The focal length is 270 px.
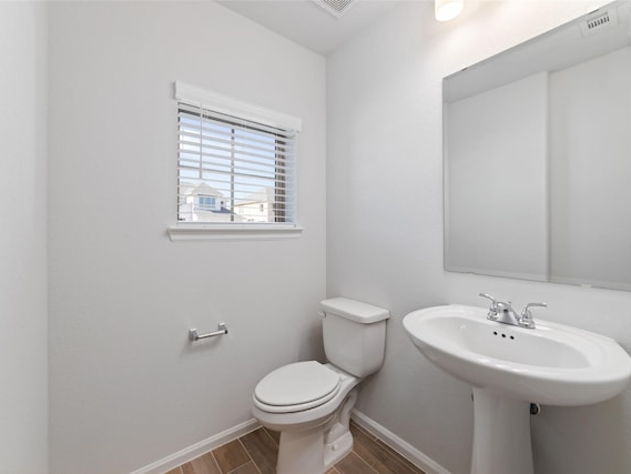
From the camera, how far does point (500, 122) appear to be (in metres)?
1.15

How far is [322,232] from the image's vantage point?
199cm

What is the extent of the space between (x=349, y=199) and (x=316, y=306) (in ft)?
2.61

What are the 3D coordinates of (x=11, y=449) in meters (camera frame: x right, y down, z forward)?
(-0.74, 0.52, 0.70)

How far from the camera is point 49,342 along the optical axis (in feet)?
3.78

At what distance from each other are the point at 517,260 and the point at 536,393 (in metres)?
0.58

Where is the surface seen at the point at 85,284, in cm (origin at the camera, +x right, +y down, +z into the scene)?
(-98, 21, 122)

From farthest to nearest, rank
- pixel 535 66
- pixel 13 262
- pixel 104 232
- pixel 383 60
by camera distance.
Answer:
1. pixel 383 60
2. pixel 104 232
3. pixel 535 66
4. pixel 13 262

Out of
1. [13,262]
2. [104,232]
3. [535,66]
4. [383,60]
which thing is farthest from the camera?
[383,60]

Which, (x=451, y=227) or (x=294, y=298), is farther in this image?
(x=294, y=298)

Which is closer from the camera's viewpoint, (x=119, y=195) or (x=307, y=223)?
(x=119, y=195)

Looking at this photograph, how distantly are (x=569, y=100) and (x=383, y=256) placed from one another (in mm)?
1022

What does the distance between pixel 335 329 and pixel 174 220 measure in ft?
3.51

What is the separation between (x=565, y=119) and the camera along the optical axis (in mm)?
968

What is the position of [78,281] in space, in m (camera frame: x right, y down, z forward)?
(-1.00, 0.19, 1.20)

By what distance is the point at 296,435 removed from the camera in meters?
1.28

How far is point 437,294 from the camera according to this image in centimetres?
133

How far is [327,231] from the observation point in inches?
78.3

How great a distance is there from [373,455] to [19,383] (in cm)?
152

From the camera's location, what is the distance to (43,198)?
1.09 meters

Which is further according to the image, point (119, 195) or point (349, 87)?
point (349, 87)

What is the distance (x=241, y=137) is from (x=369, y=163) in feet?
2.57

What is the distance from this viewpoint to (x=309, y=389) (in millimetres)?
1294
